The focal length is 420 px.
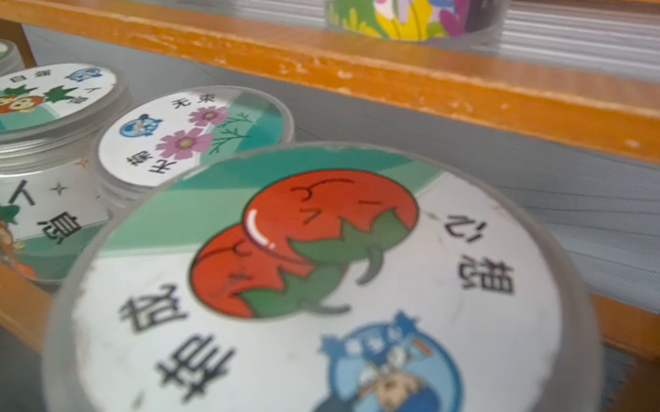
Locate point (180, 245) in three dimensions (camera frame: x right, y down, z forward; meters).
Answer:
(-0.025, 0.006, 0.069)

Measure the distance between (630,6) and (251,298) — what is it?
0.565ft

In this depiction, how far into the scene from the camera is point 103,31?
13.7 centimetres

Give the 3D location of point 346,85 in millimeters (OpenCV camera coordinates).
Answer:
(4, -29, 105)

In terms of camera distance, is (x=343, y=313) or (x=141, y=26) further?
(x=141, y=26)

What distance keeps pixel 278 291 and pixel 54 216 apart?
0.188 m

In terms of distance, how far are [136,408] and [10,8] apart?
0.174 meters

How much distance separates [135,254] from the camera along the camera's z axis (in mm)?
68

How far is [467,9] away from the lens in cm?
10.9

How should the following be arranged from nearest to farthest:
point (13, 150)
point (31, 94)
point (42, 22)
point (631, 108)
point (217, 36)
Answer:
1. point (631, 108)
2. point (217, 36)
3. point (42, 22)
4. point (13, 150)
5. point (31, 94)

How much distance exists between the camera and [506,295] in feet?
0.211

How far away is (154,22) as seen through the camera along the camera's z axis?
126mm

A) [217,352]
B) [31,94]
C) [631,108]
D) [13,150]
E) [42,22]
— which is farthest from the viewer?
[31,94]

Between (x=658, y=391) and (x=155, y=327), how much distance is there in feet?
0.750

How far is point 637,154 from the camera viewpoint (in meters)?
0.087

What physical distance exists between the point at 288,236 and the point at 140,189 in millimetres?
99

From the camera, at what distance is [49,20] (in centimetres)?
14.5

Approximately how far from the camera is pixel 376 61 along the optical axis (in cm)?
10.0

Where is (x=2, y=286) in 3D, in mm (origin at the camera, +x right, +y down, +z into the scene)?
(-163, 37, 207)

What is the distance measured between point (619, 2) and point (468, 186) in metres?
0.130

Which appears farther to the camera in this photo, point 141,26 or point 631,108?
point 141,26

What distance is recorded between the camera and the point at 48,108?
0.630 feet

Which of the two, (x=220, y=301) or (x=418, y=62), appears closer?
(x=220, y=301)
